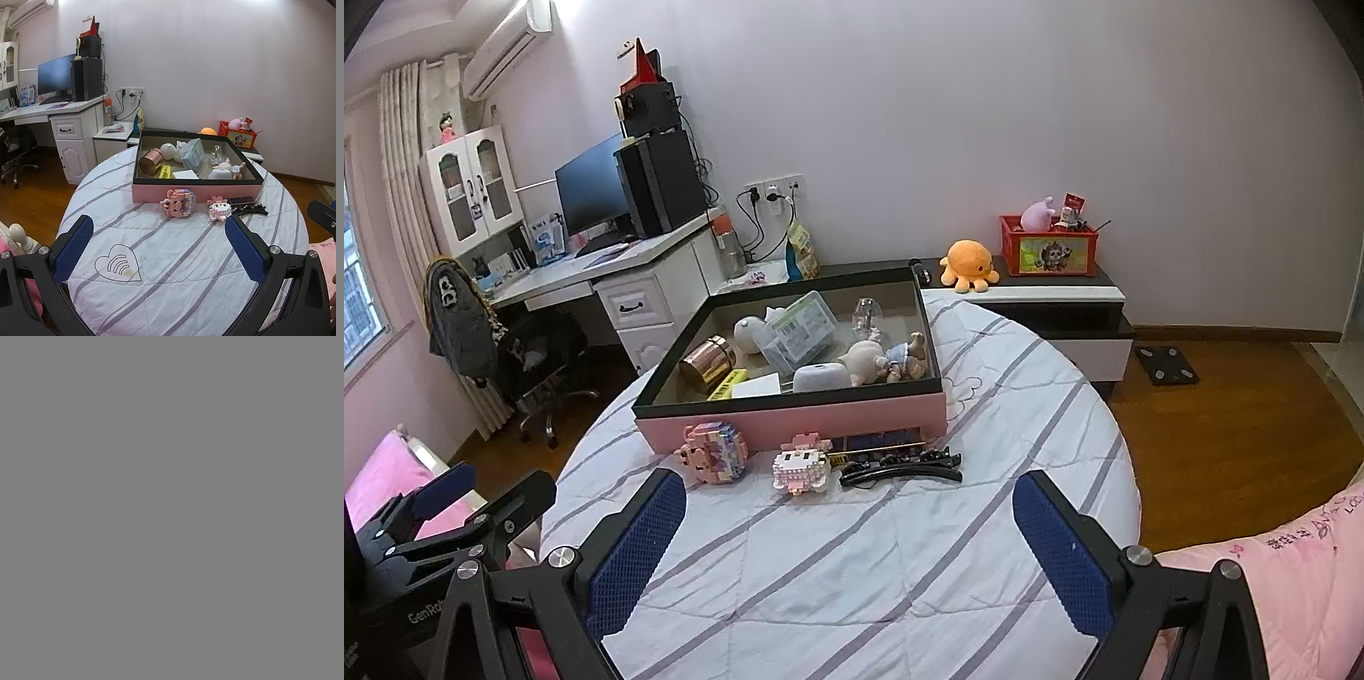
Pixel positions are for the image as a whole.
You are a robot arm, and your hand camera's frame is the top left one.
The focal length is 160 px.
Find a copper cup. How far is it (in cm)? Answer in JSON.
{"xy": [152, 162], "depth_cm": 35.1}
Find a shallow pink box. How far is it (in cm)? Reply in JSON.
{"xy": [196, 190], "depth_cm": 29.0}
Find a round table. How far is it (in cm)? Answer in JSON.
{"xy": [161, 258], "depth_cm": 20.7}
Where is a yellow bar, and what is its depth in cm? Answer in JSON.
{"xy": [164, 172], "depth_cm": 36.3}
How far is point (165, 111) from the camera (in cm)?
141.9
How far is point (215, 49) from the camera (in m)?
1.03
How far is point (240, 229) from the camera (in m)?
0.09
